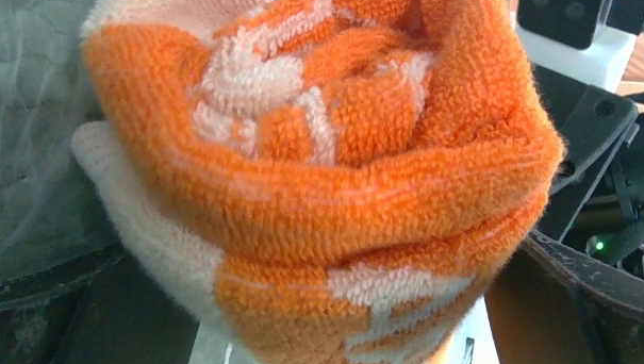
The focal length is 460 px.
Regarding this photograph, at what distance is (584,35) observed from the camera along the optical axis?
204mm

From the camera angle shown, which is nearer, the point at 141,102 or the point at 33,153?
the point at 141,102

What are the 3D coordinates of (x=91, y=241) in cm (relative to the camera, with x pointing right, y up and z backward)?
(-5.7, -1.4, -12.0)

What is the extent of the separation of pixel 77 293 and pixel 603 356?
0.281ft

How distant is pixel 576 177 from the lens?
184 mm

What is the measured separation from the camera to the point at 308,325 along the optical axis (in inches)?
3.08

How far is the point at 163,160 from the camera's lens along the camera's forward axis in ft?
0.254

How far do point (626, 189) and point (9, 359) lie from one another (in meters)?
0.295

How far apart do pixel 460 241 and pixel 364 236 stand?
18mm

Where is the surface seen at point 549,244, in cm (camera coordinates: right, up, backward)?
(5.3, -1.4, -10.2)

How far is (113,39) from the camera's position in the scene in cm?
8.3

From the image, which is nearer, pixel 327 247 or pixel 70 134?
pixel 327 247

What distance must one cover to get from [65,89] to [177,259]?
0.054 m

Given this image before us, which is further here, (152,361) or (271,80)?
(152,361)

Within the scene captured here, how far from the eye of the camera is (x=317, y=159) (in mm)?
78

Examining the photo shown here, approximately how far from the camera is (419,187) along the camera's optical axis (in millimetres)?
74

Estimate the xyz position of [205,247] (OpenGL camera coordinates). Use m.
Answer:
(-0.019, -0.011, -0.080)

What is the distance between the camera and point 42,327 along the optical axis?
0.240 feet

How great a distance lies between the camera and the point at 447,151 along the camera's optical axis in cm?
7.7

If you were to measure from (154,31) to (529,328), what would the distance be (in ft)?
0.317
